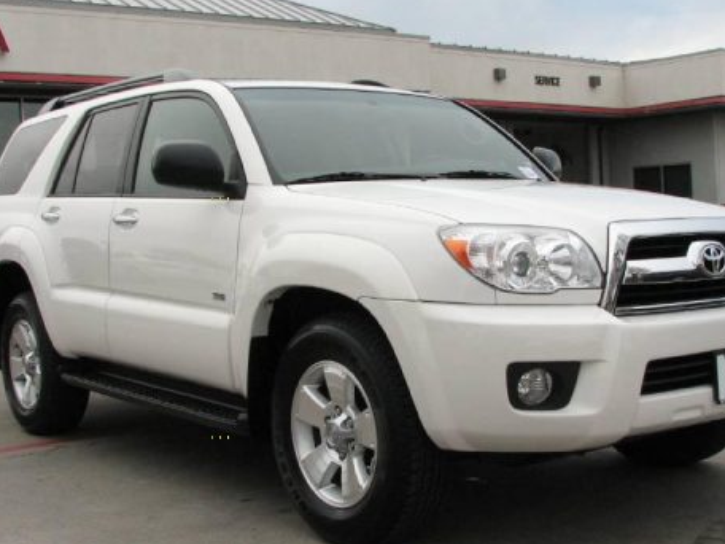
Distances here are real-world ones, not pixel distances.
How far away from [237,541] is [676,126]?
32.7 metres

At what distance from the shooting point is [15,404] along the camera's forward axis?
6230 millimetres

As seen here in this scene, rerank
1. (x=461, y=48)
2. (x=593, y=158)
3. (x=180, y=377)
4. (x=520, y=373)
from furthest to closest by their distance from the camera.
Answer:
1. (x=593, y=158)
2. (x=461, y=48)
3. (x=180, y=377)
4. (x=520, y=373)

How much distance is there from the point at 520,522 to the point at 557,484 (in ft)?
2.08

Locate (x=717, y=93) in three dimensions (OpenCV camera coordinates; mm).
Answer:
(11130, -5604, 31784)

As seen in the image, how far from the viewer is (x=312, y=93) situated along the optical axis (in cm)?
510

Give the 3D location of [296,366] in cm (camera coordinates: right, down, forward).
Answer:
(-26, 37, 402)

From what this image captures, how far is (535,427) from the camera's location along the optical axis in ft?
11.2

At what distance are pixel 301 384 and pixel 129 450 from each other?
2048 millimetres

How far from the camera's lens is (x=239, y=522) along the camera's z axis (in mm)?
4320

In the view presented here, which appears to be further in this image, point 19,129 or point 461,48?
point 461,48

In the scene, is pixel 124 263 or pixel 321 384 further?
pixel 124 263

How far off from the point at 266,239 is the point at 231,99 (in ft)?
2.91

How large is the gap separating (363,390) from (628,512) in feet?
4.47

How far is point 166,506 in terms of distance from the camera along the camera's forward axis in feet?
15.1

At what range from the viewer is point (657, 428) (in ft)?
11.6

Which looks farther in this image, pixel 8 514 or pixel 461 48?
pixel 461 48

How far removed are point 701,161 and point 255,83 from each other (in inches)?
1219

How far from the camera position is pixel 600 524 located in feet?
13.6

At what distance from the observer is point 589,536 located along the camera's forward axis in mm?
3980

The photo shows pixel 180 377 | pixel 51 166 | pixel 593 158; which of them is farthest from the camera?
pixel 593 158

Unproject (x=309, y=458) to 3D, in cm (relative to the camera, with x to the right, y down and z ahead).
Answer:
(-21, 73, 403)

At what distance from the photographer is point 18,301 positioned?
615 centimetres
